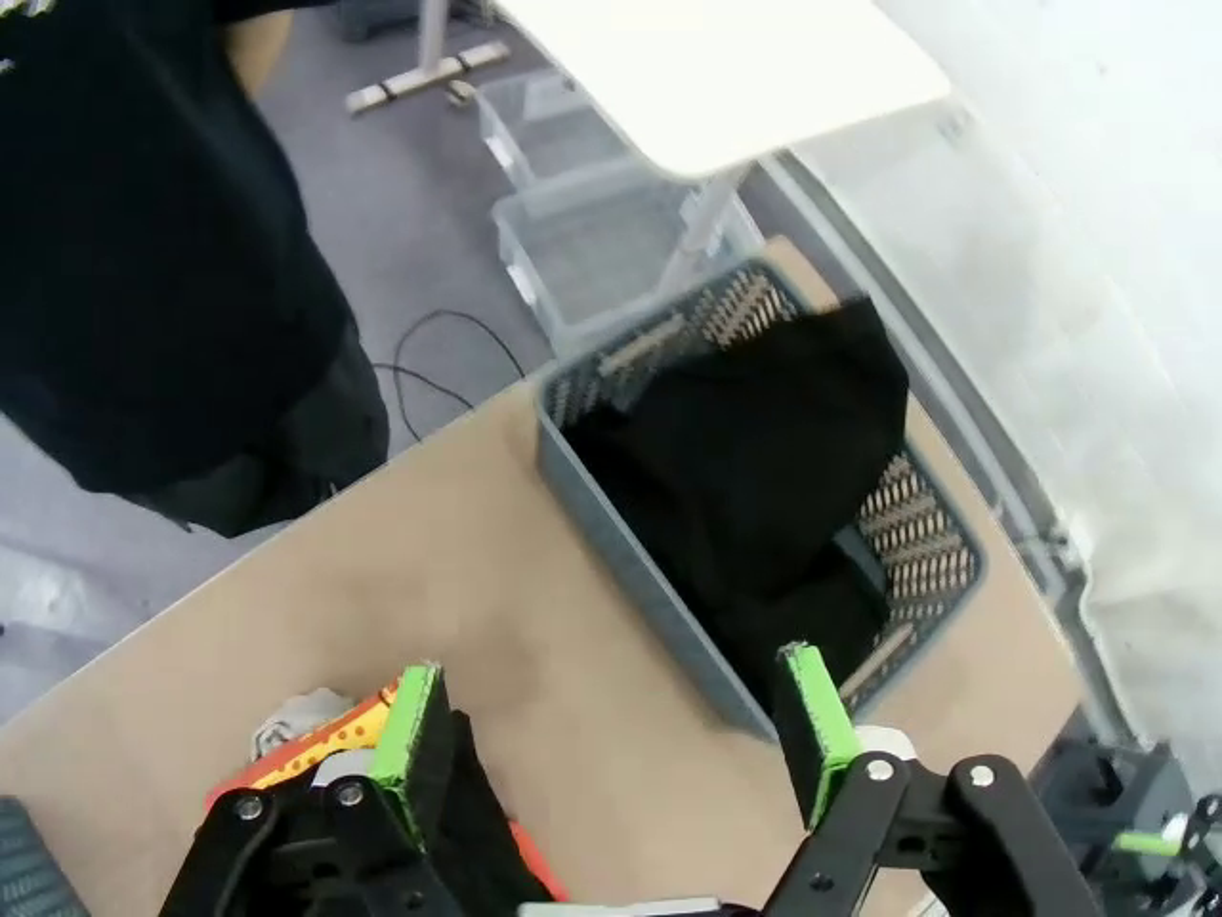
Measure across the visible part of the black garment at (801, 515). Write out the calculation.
Physical size: about 25.5 cm
Endpoints: (710, 355), (871, 639)
Apparent size = sqrt((871 - 710)^2 + (639 - 355)^2) = 326 px
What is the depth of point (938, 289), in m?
1.676
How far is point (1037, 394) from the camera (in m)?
1.548
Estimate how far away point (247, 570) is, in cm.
47.6
